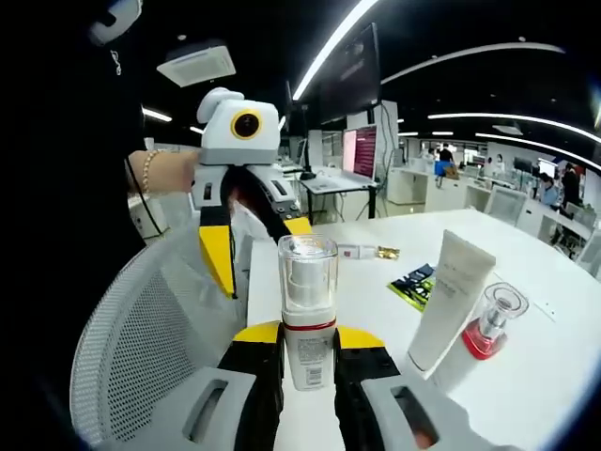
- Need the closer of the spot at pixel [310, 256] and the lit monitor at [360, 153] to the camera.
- The spot at pixel [310, 256].
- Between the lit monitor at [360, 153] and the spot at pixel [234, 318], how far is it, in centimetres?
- 80.2 cm.
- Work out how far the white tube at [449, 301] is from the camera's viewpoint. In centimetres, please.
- 13.7 cm.
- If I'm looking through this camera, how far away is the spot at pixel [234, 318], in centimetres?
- 31.3 cm.
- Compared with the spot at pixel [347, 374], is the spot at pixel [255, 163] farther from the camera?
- Yes.
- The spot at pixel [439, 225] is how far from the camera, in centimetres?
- 67.4 cm.
